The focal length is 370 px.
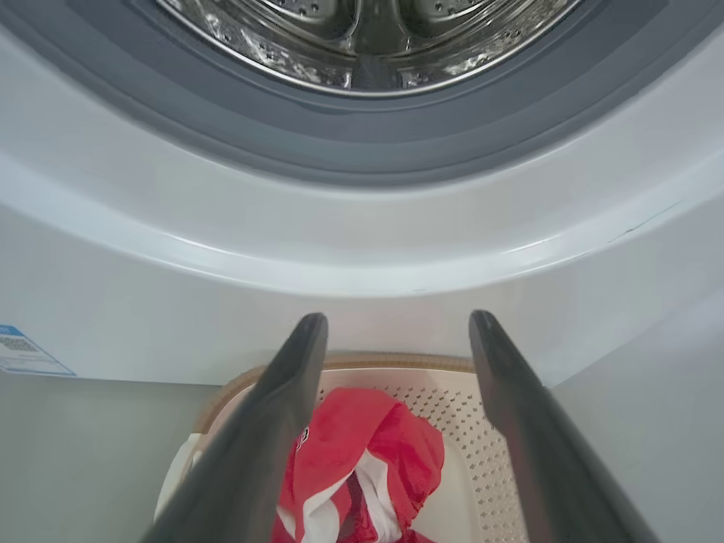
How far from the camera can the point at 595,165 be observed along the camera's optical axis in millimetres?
183

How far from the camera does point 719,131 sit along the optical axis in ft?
0.516

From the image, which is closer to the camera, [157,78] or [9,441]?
[157,78]

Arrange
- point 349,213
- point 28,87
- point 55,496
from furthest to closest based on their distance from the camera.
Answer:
point 55,496 > point 349,213 > point 28,87

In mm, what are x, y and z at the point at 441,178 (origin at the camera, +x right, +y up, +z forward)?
(43, 50, 196)

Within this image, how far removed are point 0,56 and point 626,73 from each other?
25.4 cm

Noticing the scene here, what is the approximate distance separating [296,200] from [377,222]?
49 mm

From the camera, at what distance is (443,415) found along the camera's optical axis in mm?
366

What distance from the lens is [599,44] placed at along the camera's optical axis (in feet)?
0.461

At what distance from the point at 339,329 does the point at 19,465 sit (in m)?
0.328

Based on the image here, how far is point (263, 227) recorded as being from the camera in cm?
23.0

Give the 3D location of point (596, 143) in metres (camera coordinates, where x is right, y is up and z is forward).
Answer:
(0.117, 0.064, 0.173)

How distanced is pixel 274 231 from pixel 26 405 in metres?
0.350

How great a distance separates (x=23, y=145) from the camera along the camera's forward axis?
0.594ft

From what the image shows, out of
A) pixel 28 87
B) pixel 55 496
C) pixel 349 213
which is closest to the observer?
pixel 28 87

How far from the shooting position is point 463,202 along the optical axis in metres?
0.210

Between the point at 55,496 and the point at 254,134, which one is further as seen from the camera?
the point at 55,496

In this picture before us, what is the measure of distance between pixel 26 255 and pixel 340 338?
0.205m

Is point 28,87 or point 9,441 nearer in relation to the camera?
point 28,87

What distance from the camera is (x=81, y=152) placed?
0.186 meters

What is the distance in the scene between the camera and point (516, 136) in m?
0.173

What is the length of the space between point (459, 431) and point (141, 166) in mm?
335

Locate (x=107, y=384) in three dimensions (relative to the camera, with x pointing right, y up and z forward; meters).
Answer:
(-0.262, -0.117, 0.402)
